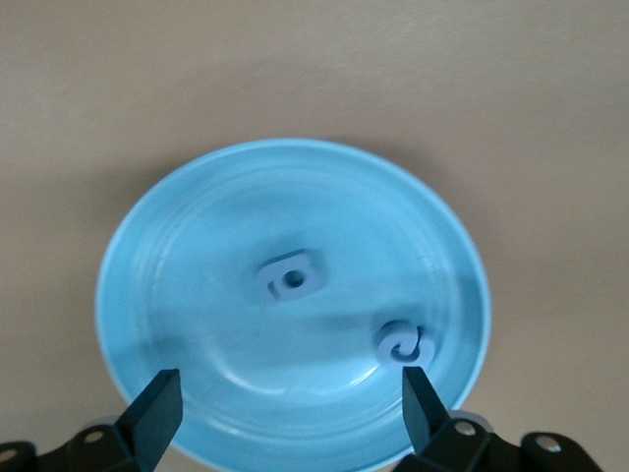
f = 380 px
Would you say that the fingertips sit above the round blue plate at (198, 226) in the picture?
no
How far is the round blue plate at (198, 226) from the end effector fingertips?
8.8 centimetres
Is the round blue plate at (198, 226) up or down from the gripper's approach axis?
up
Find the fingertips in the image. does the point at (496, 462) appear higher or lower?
lower
